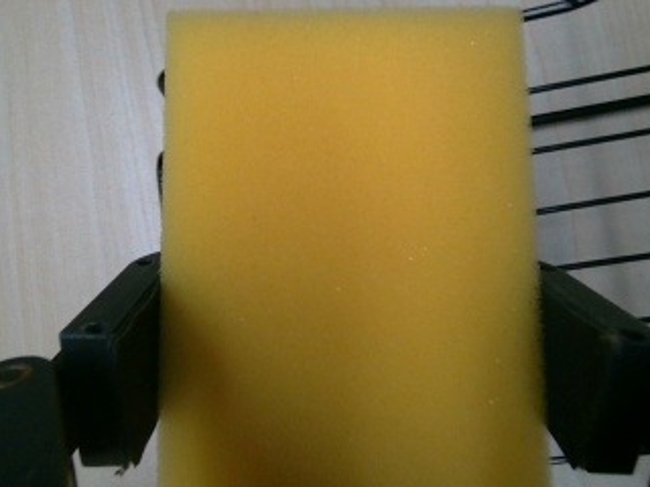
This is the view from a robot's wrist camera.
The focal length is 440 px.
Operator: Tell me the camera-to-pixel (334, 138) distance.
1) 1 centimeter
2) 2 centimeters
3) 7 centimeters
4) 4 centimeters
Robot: 3)
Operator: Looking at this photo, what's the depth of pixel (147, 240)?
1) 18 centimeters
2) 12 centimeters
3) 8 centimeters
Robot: 1)
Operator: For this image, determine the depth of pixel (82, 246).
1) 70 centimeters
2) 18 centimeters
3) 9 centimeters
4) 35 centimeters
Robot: 2)
